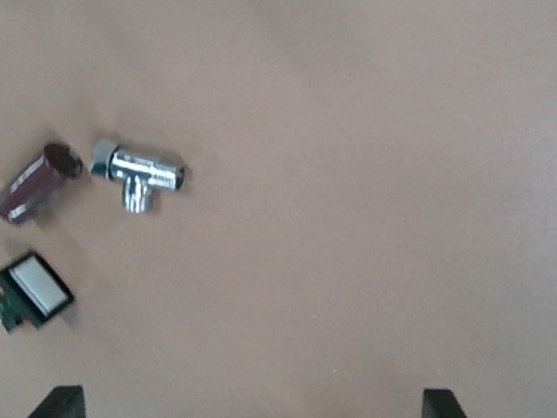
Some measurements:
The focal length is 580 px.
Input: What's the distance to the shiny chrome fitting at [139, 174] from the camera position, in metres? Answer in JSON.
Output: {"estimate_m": 0.363}
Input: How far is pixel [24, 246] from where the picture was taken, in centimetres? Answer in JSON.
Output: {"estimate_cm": 43.1}
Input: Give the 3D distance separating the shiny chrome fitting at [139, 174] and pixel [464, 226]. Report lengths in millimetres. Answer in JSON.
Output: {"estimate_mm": 201}
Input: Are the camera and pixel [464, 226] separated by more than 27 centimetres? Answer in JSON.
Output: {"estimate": true}
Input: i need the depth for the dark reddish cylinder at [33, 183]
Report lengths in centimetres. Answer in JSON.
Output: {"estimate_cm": 37.9}
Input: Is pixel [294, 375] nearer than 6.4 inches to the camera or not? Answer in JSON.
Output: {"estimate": false}
